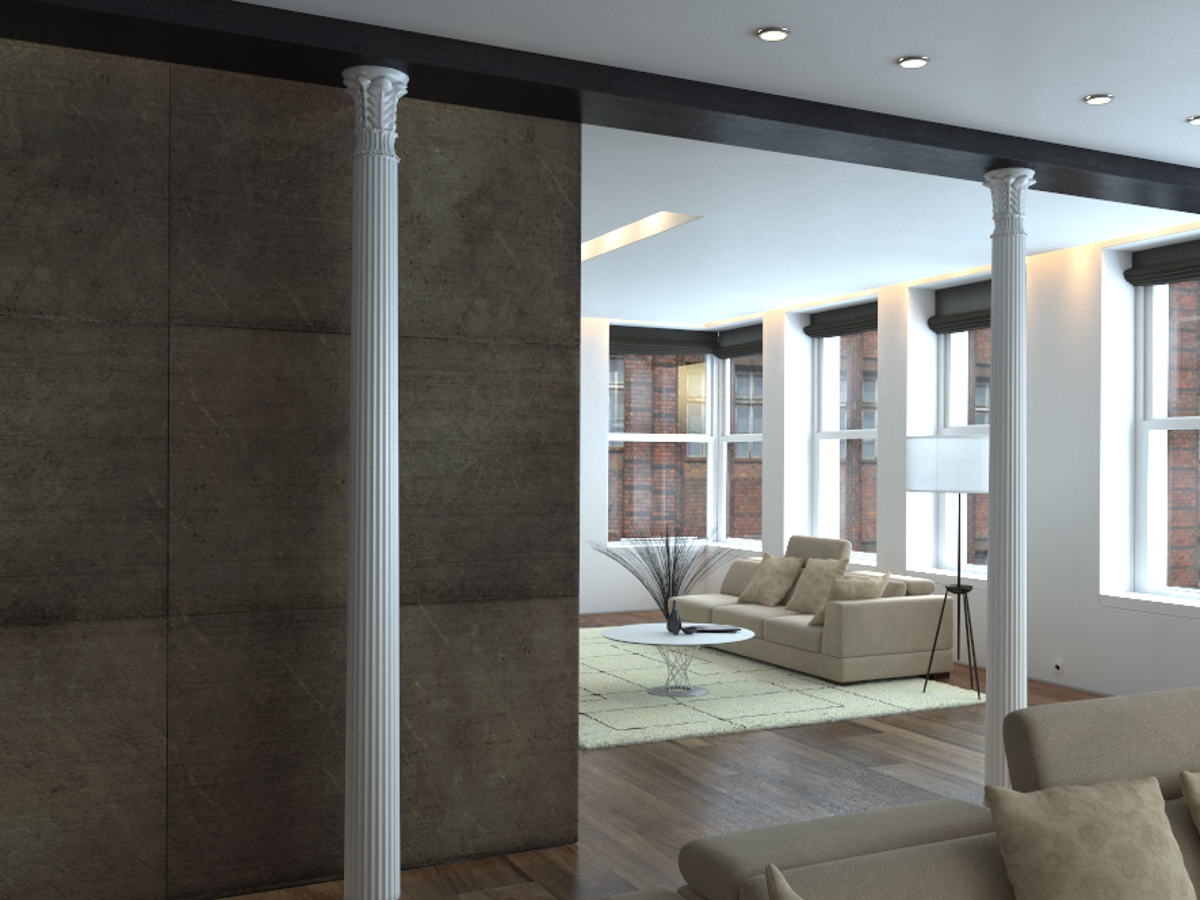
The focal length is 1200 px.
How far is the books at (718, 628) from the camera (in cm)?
815.8
